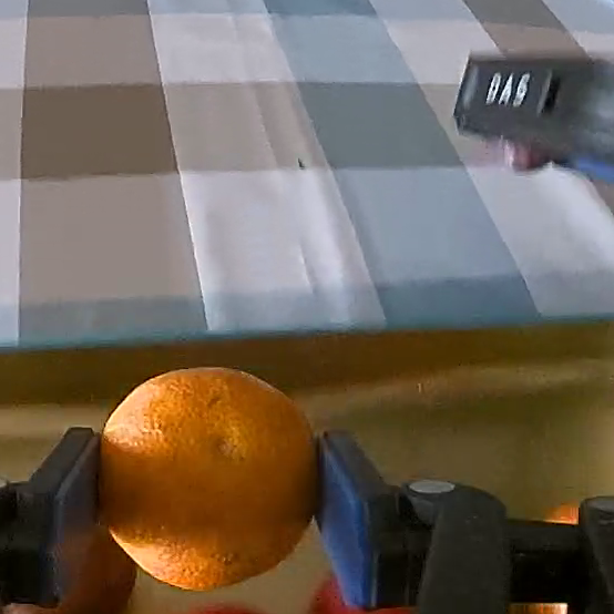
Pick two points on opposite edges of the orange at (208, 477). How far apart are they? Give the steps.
Actual span ≈ 3.9 cm
Endpoints: (208, 368), (208, 589)
Span in pixels = 589 − 368 = 221 px
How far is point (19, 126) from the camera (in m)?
0.35
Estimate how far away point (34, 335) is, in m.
0.27
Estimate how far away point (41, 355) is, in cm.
23.2
